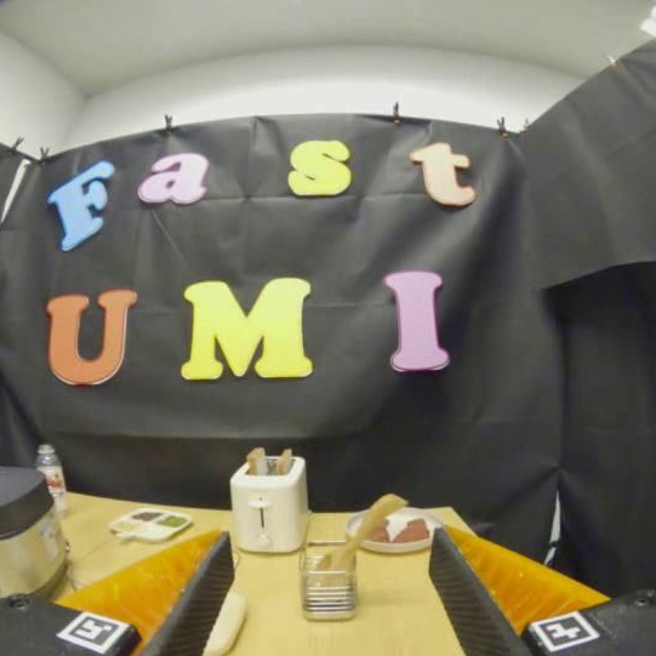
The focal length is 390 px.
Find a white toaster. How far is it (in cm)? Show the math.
Location: (269, 503)
Edges: (230, 502), (308, 502)
Size in the image = 308 - 230 = 78 px
Physical size ≈ 14.3 cm
Depth = focal length × physical size / size in the image = 390 × 14.3 / 78 = 71.5 cm
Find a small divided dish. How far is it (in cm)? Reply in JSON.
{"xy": [149, 525], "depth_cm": 74.5}
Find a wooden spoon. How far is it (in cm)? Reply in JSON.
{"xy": [366, 525], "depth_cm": 49.4}
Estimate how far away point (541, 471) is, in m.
1.01
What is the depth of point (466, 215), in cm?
103.9
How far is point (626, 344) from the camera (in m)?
0.73
